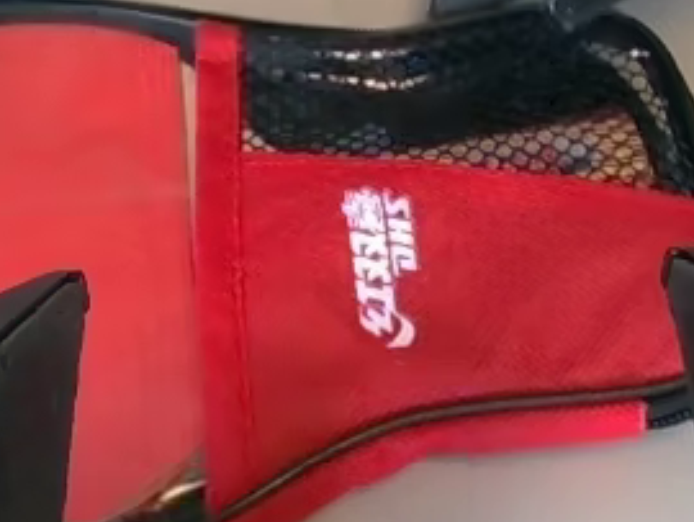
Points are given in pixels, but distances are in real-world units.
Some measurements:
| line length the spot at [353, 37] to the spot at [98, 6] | 8 cm |
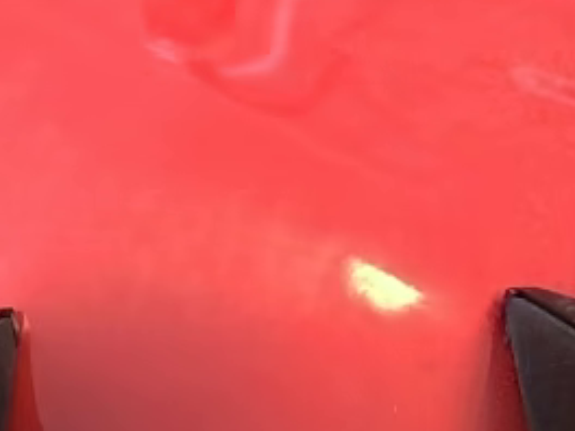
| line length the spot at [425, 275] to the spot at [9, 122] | 7 cm |
